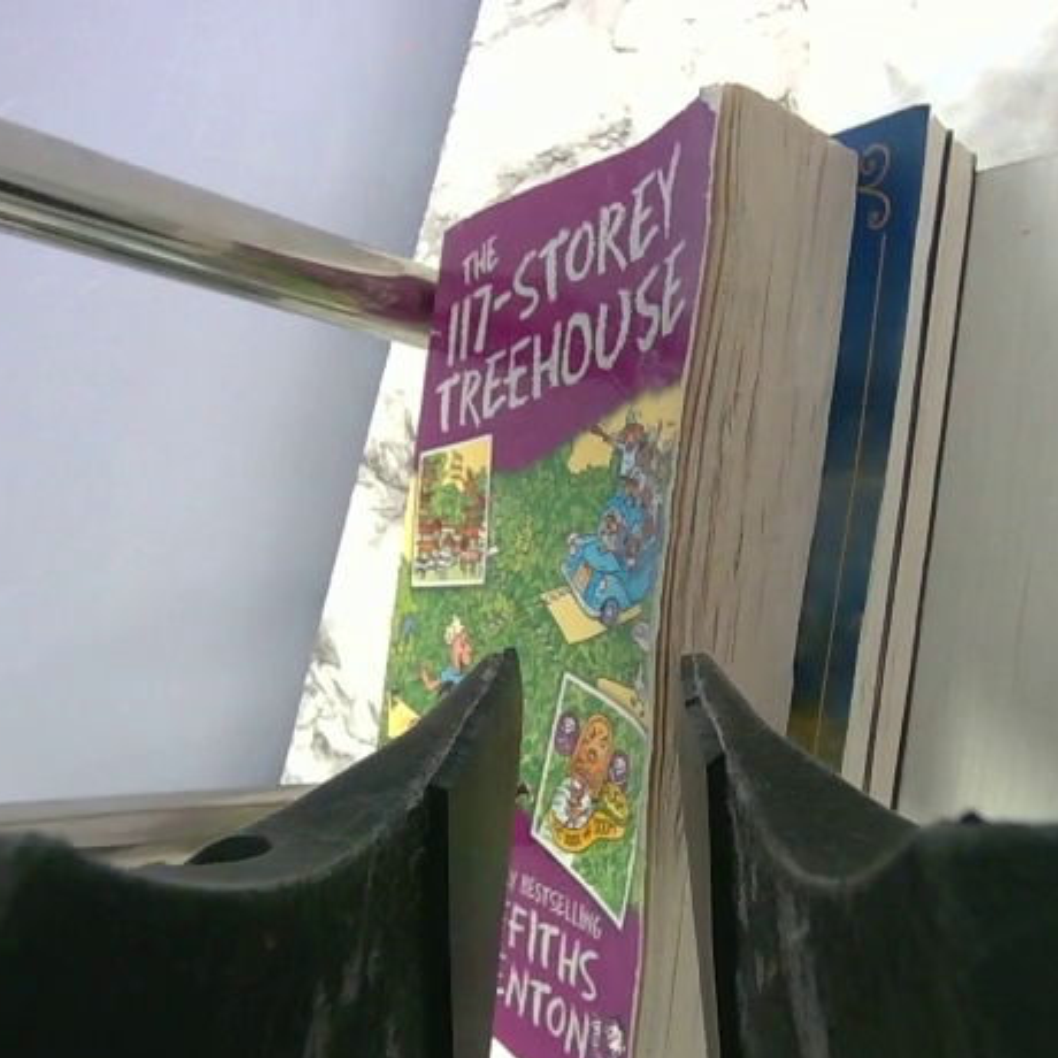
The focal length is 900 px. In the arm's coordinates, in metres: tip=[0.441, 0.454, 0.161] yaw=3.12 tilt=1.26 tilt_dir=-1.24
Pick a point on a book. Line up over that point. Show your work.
Book: pixel (638, 316)
Spot straight below the gripper: (768, 690)
Offset right in the picture ≈ -0.008 m
Offset up in the picture ≈ 0.075 m
Picture right, in the arm's axes = (cos(yaw), sin(yaw)) = (cos(3.12), sin(3.12)) = (-1.000, 0.022)
Picture up, in the arm's axes = (-sin(yaw), cos(yaw)) = (-0.022, -1.000)
Move = offset right · picture right + offset up · picture up = -0.008 · (-1.000, 0.022) + 0.075 · (-0.022, -1.000) = (0.006, -0.075) m
New position = tip + move = (0.441, 0.454) + (0.006, -0.075) = (0.447, 0.379) m
Distance to move = √(0.006² + (-0.075)²) = 0.075 m
Lined up already (within 0.02 m)? 0.075 ≥ 0.02, so no
